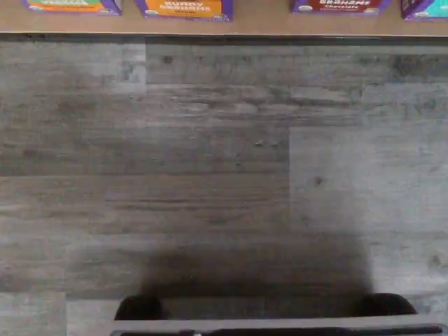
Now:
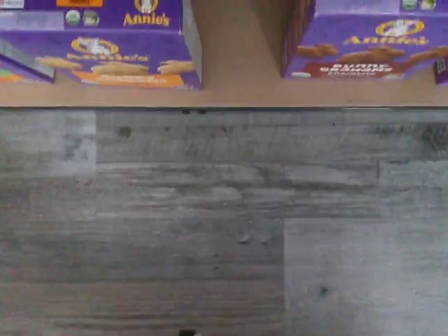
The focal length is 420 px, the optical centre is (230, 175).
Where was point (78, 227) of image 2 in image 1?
[132, 133]
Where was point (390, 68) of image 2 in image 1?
[369, 2]
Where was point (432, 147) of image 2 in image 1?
[400, 73]
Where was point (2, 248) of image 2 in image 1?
[73, 149]
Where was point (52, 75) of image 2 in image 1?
[120, 9]
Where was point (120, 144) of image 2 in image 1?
[164, 69]
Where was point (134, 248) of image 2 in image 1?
[175, 149]
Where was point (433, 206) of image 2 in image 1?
[401, 118]
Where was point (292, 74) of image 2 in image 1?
[299, 7]
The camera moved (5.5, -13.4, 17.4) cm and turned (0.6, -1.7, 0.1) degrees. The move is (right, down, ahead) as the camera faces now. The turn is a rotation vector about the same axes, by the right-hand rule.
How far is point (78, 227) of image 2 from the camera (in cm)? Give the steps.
Match in image 1: (132, 133)
Lens distortion: small
With the camera's turn undone = (132, 133) rotated by (-0.6, 1.7, -0.1) degrees = (145, 138)
Disparity in y = 138 - 227 = -89 px
Pixels from centre = 138 - 175 = -37 px
Depth = (focal length · move down - pixels from centre · move ahead) / disparity = (420 · (-13.4) - (-37) · 17.4) / (-89) = (-5628 - (-643.8)) / (-89) = -4984.2 / (-89) = 56.0 cm
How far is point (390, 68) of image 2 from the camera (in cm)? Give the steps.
Match in image 1: (369, 2)
Lens distortion: small
With the camera's turn undone = (369, 2) rotated by (-0.6, 1.7, -0.1) degrees = (382, 5)
Disparity in y = 5 - 68 = -63 px
Pixels from centre = 5 - 175 = -170 px
Depth = (focal length · move down - pixels from centre · move ahead) / disparity = (420 · (-13.4) - (-170) · 17.4) / (-63) = (-5628 - (-2958)) / (-63) = -2670 / (-63) = 42.4 cm
